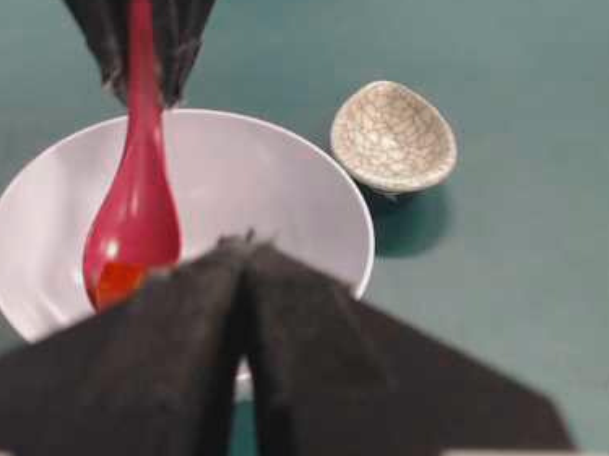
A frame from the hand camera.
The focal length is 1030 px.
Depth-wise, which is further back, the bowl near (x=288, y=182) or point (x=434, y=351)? the bowl near (x=288, y=182)
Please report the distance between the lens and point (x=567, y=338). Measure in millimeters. 448 mm
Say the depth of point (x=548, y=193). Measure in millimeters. 510 mm
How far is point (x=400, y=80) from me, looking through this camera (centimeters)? 56.9 cm
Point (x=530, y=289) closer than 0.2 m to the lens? nope
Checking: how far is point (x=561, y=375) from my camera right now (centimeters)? 43.5 cm
